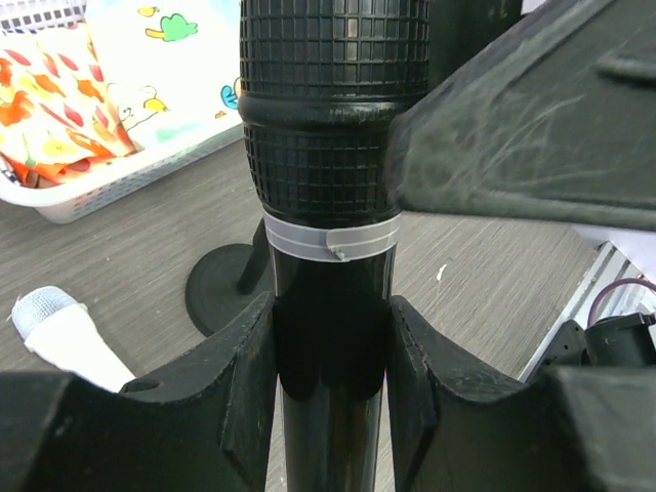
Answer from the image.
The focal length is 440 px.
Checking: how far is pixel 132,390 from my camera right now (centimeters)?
Looks like 7.0 centimeters.
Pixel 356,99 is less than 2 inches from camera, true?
No.
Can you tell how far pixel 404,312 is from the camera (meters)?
Maybe 0.119 meters.
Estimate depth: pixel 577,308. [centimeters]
Its depth is about 61.4 centimeters.
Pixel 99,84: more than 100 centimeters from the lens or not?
No.
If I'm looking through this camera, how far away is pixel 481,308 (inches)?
Looks like 21.8 inches.
